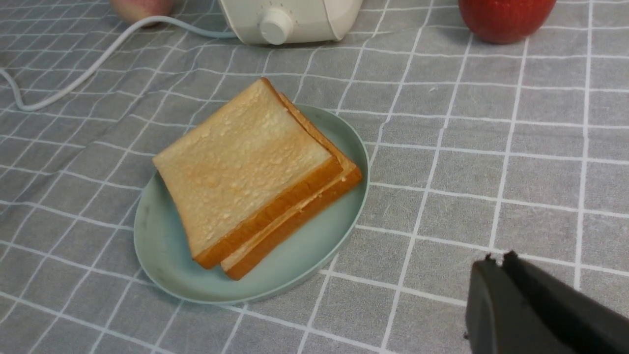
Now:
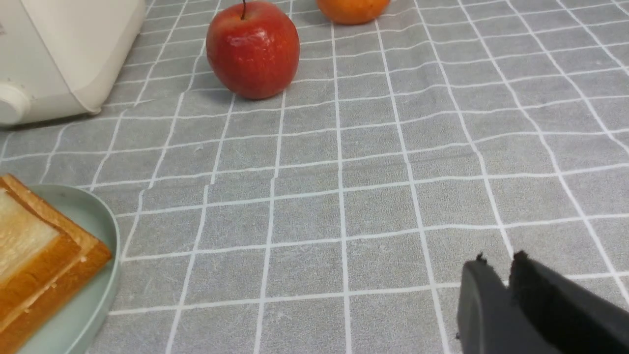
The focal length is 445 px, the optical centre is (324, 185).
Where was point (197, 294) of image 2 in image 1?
[429, 228]
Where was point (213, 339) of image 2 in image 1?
[443, 270]
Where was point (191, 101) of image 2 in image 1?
[428, 38]
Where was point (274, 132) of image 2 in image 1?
[513, 83]
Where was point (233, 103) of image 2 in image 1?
[470, 44]
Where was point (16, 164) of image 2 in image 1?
[275, 80]
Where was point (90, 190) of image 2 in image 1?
[336, 114]
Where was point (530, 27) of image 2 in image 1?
out of view
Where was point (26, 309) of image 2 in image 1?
[300, 209]
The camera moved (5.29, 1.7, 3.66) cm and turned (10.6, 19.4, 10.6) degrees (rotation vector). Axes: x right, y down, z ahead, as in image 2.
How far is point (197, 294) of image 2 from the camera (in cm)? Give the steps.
Match in image 1: (429, 228)
Lens distortion: small
Corrected for the turn = (429, 228) rotated by (-10.6, -19.4, -10.6) degrees = (292, 305)
Parallax in x = 292 − 197 = 95 px
Pixels from centre = 292 − 324 = -32 px
Depth = (focal length × move right − pixels from centre × move ahead) ÷ parallax = (445 × 5.29 − (-32) × 3.66) ÷ 95 = (2354.05 − (-117.12)) ÷ 95 = 2471.17 ÷ 95 = 26.0 cm
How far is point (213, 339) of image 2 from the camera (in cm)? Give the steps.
Match in image 1: (443, 270)
Lens distortion: small
Corrected for the turn = (443, 270) rotated by (-10.6, -19.4, -10.6) degrees = (313, 345)
Parallax in x = 313 − 213 = 100 px
Pixels from centre = 313 − 324 = -11 px
Depth = (focal length × move right − pixels from centre × move ahead) ÷ parallax = (445 × 5.29 − (-11) × 3.66) ÷ 100 = (2354.05 − (-40.26)) ÷ 100 = 2394.31 ÷ 100 = 23.9 cm
